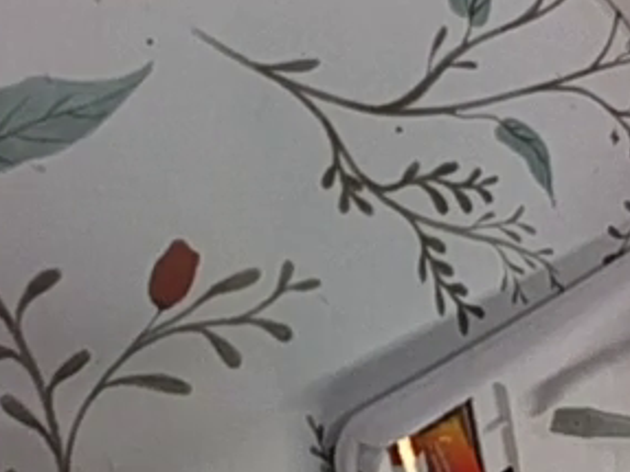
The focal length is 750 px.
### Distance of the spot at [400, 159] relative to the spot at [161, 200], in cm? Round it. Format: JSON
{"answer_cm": 5}

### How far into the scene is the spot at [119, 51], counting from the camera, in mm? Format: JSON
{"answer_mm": 113}

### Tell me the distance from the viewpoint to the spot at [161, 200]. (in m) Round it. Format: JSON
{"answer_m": 0.12}

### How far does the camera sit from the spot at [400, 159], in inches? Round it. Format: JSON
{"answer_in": 6}

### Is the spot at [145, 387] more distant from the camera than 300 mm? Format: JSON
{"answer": false}

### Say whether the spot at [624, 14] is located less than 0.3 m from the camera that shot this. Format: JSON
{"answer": true}

